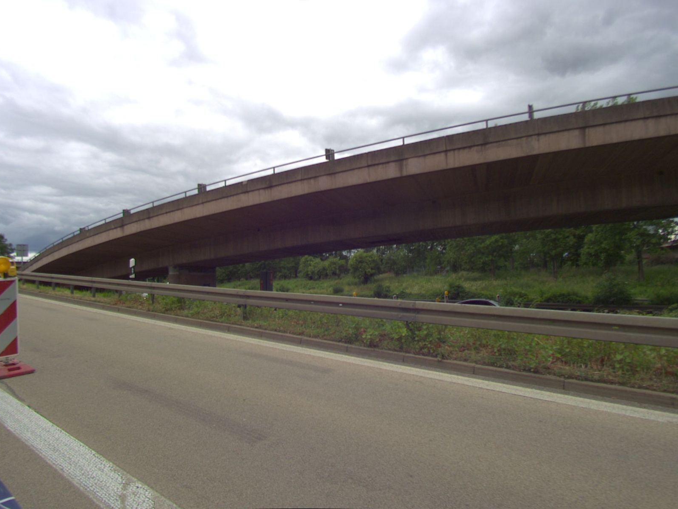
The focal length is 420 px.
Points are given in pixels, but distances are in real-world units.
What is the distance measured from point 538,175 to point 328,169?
27.5 feet

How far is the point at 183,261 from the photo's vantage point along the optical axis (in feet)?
92.1

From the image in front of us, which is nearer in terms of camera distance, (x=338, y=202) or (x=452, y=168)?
(x=452, y=168)

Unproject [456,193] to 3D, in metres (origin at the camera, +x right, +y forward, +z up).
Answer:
(5.15, 19.20, 2.62)

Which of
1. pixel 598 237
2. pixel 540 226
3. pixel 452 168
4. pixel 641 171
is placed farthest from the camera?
pixel 598 237

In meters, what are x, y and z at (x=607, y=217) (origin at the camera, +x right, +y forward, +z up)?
(11.71, 19.51, 1.58)

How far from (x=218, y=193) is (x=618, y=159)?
16.6 meters

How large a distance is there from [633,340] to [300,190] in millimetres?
14582

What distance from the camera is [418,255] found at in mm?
68979

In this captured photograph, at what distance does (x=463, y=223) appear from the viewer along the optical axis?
1952cm

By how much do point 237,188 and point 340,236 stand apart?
5.70 m

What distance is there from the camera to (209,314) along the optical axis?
9.78 m

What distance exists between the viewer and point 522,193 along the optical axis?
18.8 metres

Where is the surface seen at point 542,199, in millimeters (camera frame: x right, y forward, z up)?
(8537, 18578, 2239)

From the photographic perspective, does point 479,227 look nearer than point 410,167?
No

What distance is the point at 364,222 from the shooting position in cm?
2122

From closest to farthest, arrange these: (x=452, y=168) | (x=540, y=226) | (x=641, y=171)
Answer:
(x=452, y=168), (x=641, y=171), (x=540, y=226)

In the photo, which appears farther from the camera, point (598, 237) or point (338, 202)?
point (598, 237)

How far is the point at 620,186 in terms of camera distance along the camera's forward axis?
17.9 m

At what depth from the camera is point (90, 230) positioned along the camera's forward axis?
91.4 ft

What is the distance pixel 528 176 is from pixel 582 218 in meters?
3.83

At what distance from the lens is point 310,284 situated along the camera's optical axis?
240 ft

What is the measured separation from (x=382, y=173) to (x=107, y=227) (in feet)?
62.8
